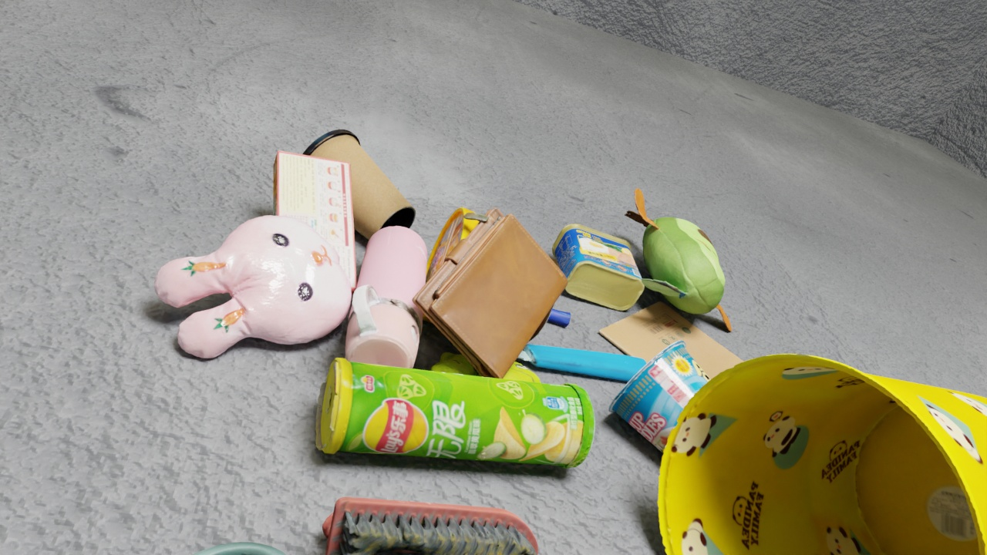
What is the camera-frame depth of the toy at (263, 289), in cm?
61.2
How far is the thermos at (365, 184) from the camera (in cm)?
81.3
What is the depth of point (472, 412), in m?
0.532
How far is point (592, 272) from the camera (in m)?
0.847
